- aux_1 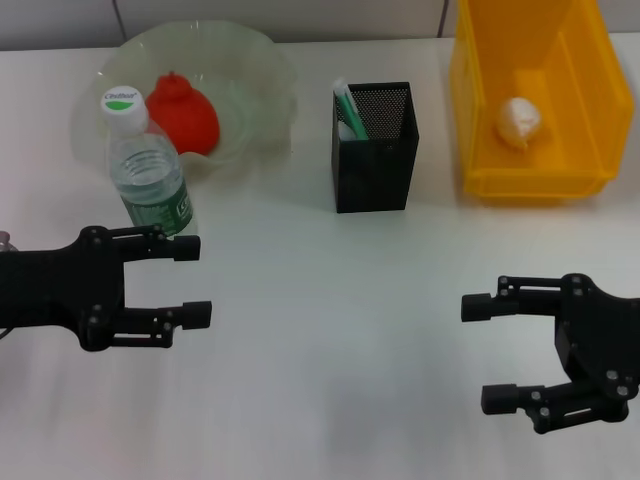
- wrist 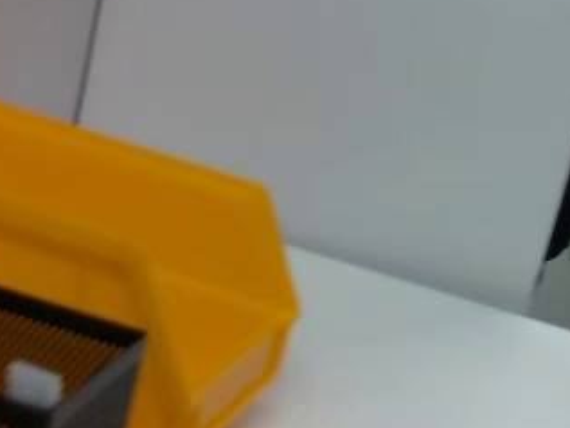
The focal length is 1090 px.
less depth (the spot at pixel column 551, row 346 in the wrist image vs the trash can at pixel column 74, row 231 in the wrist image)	trash can at pixel column 74, row 231 in the wrist image
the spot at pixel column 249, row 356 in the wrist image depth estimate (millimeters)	520
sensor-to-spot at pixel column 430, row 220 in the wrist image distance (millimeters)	883
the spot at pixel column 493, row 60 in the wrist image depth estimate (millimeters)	839
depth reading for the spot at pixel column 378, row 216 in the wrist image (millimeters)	896
